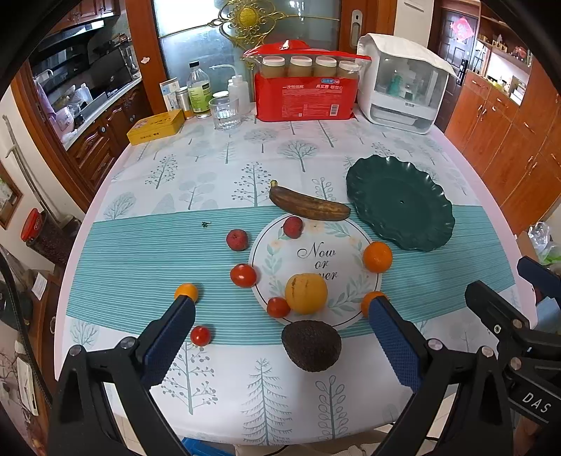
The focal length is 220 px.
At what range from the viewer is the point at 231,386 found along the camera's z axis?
22.3 cm

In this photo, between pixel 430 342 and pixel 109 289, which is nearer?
pixel 430 342

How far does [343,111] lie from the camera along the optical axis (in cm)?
52.9

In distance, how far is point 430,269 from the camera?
30.2 cm

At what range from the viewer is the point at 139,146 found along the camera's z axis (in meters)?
0.532

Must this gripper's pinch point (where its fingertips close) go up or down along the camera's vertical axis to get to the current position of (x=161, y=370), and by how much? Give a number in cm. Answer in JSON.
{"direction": "down", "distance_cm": 2.0}

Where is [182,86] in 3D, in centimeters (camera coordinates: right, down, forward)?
(-34.4, -53.4, 56.8)

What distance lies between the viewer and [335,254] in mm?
323

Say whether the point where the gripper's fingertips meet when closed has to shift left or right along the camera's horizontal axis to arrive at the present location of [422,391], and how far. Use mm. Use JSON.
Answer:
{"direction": "right", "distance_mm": 45}

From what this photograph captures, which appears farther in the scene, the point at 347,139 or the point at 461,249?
the point at 347,139

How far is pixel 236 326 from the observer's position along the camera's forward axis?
10.54 inches

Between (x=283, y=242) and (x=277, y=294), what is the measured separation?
8.5 cm

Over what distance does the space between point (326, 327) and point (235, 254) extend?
0.573 feet

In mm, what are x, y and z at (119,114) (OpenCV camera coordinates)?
(-1298, -1003, 1175)

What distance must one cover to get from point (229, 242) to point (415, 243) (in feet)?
0.986

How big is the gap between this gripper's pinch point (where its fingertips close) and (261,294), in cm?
17.0

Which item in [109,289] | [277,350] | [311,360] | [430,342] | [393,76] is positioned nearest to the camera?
[430,342]

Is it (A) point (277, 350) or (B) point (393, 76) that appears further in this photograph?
(B) point (393, 76)

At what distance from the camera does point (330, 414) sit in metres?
0.199

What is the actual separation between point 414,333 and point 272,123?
60.0cm

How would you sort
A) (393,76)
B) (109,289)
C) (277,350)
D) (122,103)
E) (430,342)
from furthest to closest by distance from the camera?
1. (122,103)
2. (393,76)
3. (109,289)
4. (277,350)
5. (430,342)

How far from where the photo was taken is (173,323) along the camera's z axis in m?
0.085

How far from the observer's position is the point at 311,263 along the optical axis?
1.036 feet

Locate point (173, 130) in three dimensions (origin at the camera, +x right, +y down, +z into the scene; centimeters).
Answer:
(-31.7, -32.0, 53.1)

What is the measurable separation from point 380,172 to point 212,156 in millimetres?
379

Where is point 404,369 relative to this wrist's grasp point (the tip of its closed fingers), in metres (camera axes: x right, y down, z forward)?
(0.052, 0.019, -0.065)

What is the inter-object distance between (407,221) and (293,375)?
0.319 metres
